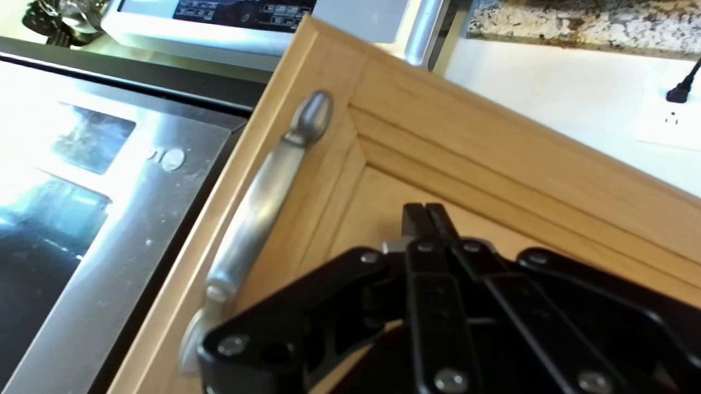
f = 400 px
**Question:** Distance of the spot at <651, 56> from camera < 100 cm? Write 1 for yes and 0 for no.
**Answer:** 1

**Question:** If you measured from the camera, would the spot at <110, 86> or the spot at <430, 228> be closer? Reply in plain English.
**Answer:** Pretty sure it's the spot at <430, 228>.

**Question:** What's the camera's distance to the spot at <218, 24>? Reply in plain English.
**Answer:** 77.6 cm or so.

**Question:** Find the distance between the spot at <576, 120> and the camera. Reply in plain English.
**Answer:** Around 62.7 cm.

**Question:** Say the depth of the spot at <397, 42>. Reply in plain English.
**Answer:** Looks like 61.2 cm.

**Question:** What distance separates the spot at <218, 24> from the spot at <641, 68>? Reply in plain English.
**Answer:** The distance is about 73.7 cm.

